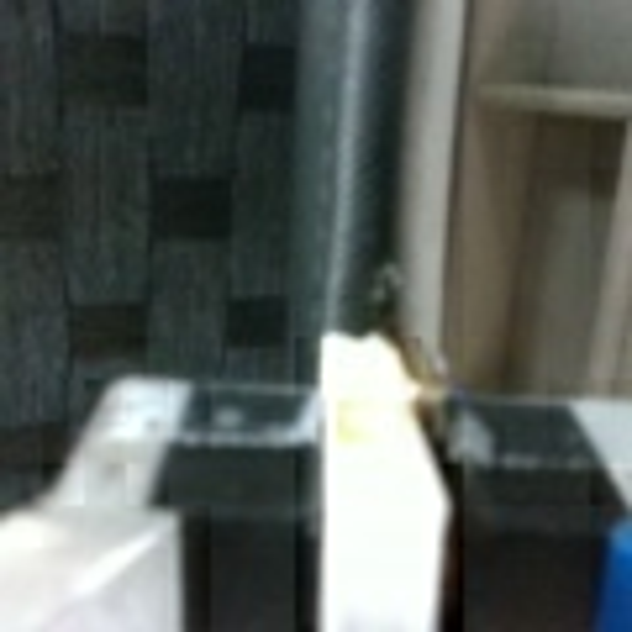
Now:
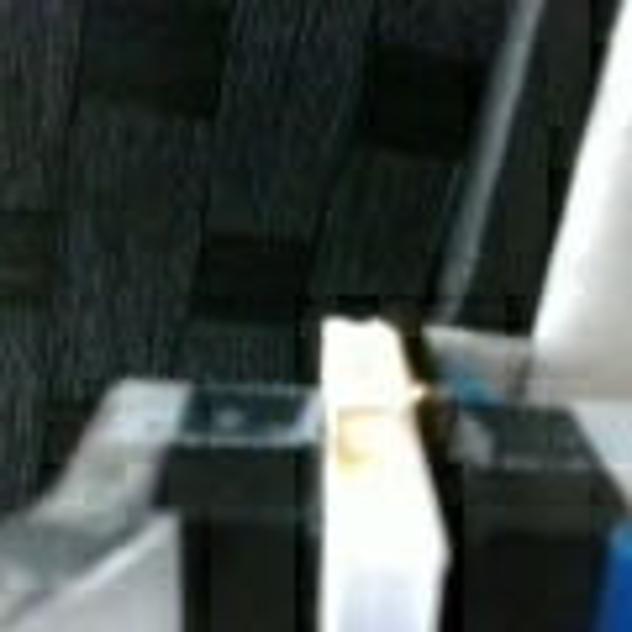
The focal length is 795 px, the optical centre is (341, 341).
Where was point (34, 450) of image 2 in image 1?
out of view
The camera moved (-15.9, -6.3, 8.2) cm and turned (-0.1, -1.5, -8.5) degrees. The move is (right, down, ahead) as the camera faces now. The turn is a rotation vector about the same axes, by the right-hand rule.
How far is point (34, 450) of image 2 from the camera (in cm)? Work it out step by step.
Match in image 1: out of view, so can't triangulate
Estimated depth ~ 25.1 cm
